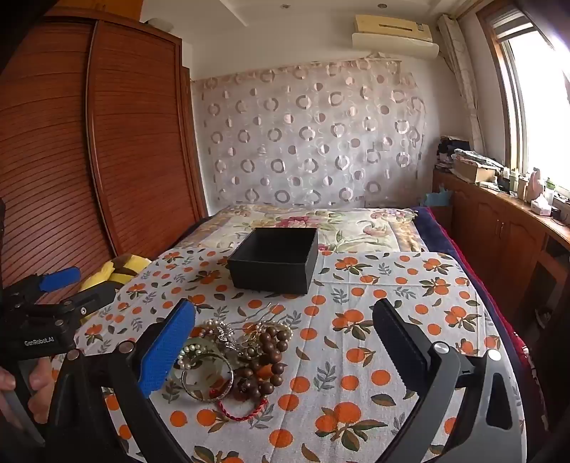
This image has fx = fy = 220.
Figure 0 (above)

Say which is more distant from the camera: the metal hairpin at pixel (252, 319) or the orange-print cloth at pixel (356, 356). the metal hairpin
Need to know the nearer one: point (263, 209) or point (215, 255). point (215, 255)
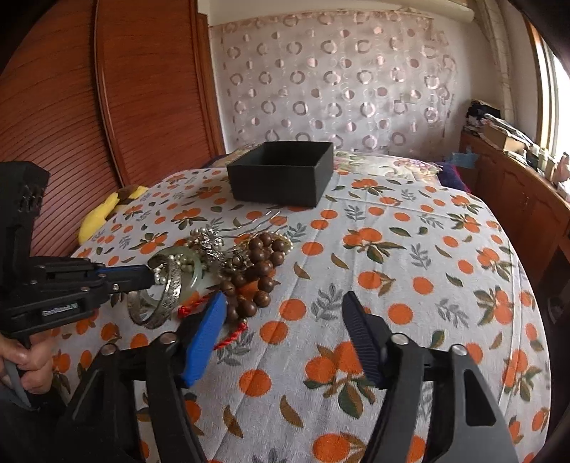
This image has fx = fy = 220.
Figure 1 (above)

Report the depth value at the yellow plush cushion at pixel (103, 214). 471 mm
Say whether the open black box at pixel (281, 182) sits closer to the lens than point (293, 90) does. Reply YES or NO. YES
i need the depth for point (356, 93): 1587 mm
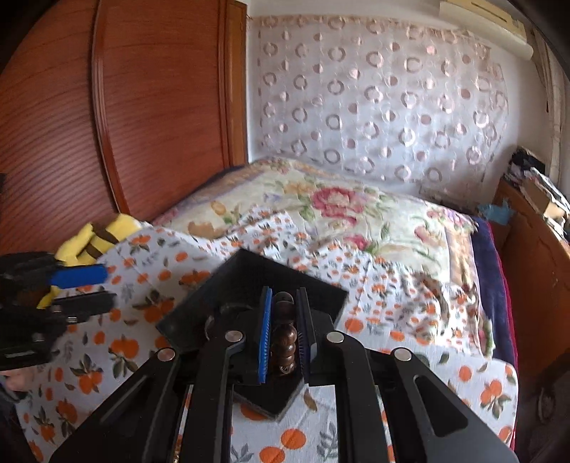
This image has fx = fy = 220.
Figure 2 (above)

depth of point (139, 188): 772 mm
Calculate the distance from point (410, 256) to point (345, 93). 1497 mm
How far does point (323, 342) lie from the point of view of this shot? 78 mm
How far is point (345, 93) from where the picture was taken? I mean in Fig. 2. 1480 mm
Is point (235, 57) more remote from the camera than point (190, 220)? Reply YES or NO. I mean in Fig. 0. YES
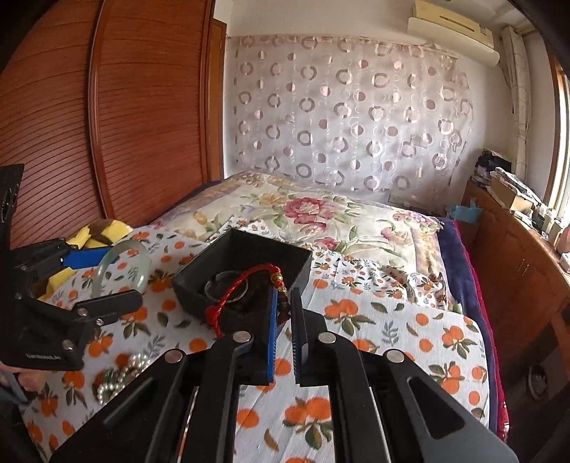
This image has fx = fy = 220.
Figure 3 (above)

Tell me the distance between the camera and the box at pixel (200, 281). 270 mm
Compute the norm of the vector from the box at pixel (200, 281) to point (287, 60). 2111 mm
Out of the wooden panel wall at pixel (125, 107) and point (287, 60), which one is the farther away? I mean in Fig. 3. point (287, 60)
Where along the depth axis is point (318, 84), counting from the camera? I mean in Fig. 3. 1566 mm
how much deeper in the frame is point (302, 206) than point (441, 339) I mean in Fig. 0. 2061 mm
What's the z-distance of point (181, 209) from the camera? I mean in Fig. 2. 810 mm
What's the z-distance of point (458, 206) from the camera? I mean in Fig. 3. 1249 mm
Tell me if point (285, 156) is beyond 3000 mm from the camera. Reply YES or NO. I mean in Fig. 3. NO
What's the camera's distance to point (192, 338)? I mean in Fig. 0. 244 mm
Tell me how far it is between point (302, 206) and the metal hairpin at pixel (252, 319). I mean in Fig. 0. 2037 mm
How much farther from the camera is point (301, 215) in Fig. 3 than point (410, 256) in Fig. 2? 373 mm
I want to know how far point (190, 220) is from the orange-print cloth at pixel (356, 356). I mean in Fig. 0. 1390 mm
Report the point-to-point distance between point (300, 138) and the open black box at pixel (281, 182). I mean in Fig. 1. 2012 mm
